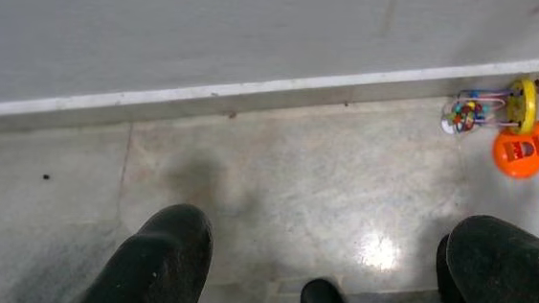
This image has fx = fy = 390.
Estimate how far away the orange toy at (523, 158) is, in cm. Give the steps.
True size: about 7.4 cm
Opposite edges: (518, 134), (527, 177)
Size in pixels = sqrt((527 - 518)^2 + (177 - 134)^2) = 44 px
Depth = focal length * true size / size in pixels = 390 * 7.4 / 44 = 65.6 cm
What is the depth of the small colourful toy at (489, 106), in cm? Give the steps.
True size: about 13.9 cm
Opposite edges: (445, 106), (536, 106)
Size in pixels = 536 - 445 = 91 px
Depth = focal length * true size / size in pixels = 390 * 13.9 / 91 = 59.6 cm
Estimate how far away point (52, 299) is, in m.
0.662
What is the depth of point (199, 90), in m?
0.590
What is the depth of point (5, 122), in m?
0.633
